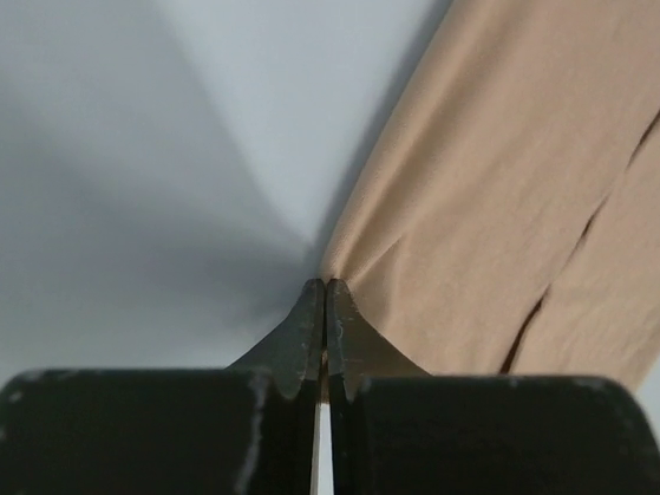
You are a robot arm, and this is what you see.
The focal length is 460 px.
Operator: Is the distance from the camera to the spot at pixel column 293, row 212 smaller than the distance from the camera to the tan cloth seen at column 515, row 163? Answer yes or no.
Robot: Yes
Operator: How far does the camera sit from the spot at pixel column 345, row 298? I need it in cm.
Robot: Roughly 13 centimeters
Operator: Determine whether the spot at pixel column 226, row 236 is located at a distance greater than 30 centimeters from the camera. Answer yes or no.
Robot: No
